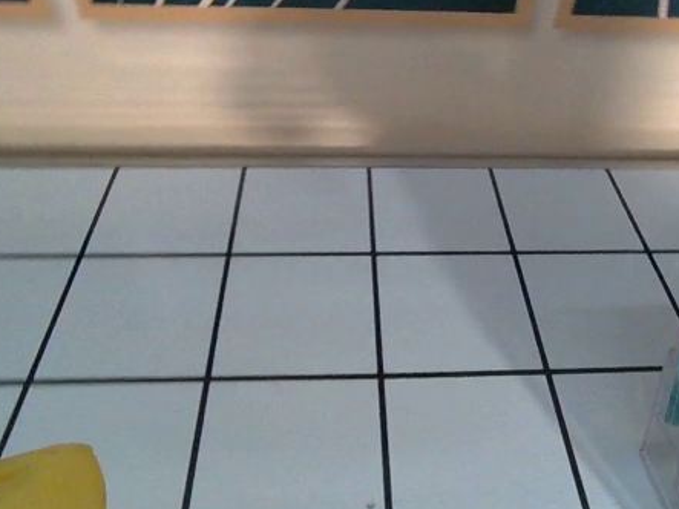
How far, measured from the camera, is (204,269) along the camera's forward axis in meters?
0.415

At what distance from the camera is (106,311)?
390 millimetres

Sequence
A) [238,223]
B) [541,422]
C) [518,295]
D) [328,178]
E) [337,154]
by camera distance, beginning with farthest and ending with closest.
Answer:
[337,154] > [328,178] > [238,223] > [518,295] > [541,422]

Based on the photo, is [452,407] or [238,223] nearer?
[452,407]

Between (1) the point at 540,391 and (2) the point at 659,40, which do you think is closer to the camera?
(1) the point at 540,391

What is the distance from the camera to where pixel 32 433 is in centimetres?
33.2

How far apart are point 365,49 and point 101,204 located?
229 mm

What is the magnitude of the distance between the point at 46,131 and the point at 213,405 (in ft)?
0.991

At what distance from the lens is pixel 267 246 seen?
430 mm

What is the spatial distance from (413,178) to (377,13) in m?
0.126

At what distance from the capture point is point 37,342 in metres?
0.375

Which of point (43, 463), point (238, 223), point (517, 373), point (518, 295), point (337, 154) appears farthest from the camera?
point (337, 154)

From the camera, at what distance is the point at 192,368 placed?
1.178 feet

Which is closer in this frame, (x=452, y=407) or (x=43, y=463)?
(x=43, y=463)

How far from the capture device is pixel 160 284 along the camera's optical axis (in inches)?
15.99

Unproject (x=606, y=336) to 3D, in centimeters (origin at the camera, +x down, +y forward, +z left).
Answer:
(5.2, 36.9, -16.8)

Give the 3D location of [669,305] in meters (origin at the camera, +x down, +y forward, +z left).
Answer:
(0.034, 0.386, -0.220)

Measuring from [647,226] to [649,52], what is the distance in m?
0.140

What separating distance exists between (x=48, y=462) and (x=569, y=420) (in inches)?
11.90

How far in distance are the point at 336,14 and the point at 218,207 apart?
166 mm

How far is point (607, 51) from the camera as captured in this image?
1.511ft

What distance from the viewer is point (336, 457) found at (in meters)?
0.318

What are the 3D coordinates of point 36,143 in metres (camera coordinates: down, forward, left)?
(-0.092, 0.519, 0.249)
